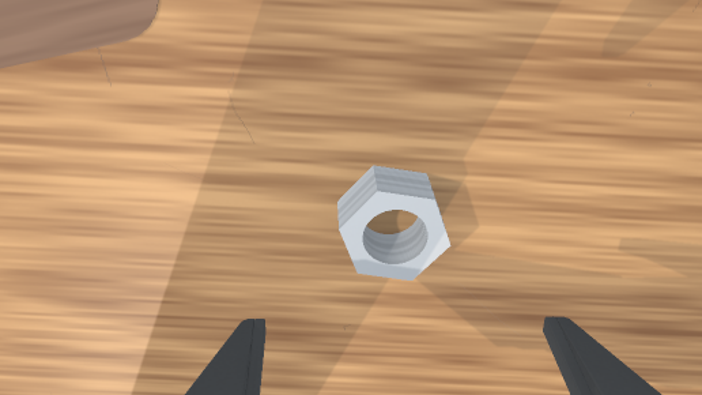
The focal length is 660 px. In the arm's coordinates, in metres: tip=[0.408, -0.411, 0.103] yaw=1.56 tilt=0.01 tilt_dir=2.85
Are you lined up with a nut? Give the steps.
Nut: at (400, 245)
Spot straight below the gripper: (384, 210)
Gap right in the picture: about 0.004 m
Gap up in the picture: about -0.007 m
Picture right, in the arm's axes = (cos(yaw), sin(yaw)) = (cos(1.56), sin(1.56)) = (0.011, 1.000)
Picture up, in the arm's axes = (-sin(yaw), cos(yaw)) = (-1.000, 0.011)
Move = gap right * picture right + gap up * picture up = 0.004 * (0.011, 1.000) + (-0.007) * (-1.000, 0.011) = (0.007, 0.004) m
New position = tip + move = (0.408, -0.411) + (0.007, 0.004) = (0.415, -0.407) m
Length of the move = sqrt(0.007^2 + 0.004^2) = 0.008 m
Lined up (within 0.02 m)? 0.008 < 0.02, so yes
